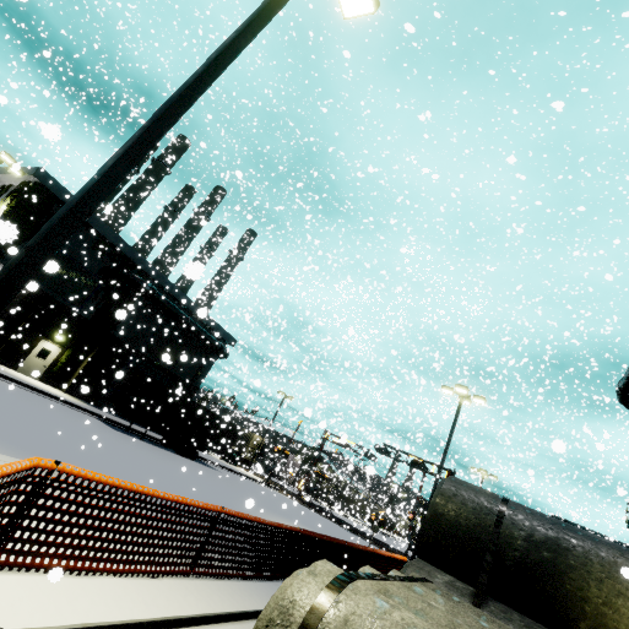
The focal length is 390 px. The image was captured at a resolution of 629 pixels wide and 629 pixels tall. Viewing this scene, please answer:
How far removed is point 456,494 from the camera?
802cm

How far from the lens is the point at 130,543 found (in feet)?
18.9

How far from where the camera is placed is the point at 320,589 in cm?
256

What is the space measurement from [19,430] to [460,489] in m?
12.5

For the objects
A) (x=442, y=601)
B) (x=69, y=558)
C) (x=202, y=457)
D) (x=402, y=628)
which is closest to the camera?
(x=402, y=628)

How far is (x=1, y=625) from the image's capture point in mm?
3678

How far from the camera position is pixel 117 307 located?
1205 inches

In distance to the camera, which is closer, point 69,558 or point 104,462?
point 69,558

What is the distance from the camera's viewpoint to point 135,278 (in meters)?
29.8

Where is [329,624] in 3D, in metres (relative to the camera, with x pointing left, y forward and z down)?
(-0.09, 2.36, 1.78)

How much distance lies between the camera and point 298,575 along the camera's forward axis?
9.07 ft

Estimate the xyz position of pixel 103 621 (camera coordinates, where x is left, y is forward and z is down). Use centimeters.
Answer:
(222, 449, 324)

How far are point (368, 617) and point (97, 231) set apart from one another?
30.0 m

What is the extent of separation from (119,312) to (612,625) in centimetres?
839

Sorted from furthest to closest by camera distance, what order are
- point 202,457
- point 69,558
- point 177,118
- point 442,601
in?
point 202,457, point 69,558, point 177,118, point 442,601

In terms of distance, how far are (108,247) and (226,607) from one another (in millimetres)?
28141

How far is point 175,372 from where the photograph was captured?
120 ft

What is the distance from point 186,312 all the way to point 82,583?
32459 mm

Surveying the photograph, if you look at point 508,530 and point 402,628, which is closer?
point 402,628

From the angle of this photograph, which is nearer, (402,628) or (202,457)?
(402,628)

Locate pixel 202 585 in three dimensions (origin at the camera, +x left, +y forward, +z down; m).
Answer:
(1.81, 6.82, 4.43)

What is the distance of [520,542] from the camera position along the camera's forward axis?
7101 mm

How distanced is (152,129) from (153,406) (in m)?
25.3
